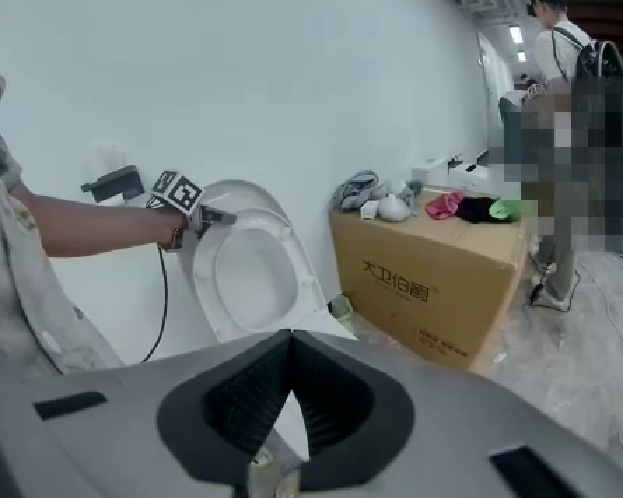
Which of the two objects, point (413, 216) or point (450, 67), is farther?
point (450, 67)

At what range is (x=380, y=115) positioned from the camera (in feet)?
3.704

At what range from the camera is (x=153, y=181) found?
23.24 inches

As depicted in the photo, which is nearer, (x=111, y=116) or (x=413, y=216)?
(x=111, y=116)

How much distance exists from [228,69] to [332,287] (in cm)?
125.9

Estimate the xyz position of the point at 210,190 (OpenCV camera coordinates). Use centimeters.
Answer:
(-29.1, -16.6, 55.2)

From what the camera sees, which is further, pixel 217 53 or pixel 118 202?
pixel 217 53

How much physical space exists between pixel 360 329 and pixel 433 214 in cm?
76.3

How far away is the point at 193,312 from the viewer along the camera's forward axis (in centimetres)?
82.9

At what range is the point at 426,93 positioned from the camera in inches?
54.42

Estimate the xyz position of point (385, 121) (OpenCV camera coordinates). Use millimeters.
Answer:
(487, -800, 1172)

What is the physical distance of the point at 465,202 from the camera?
2.749ft

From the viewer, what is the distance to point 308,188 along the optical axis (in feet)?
3.242

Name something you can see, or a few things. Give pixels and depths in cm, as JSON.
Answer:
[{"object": "brown cardboard box", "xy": [437, 277], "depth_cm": 72.5}]

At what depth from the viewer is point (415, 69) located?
48.28 inches

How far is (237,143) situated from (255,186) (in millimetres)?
264

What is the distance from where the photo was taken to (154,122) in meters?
0.523

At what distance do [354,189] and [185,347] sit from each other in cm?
112.2
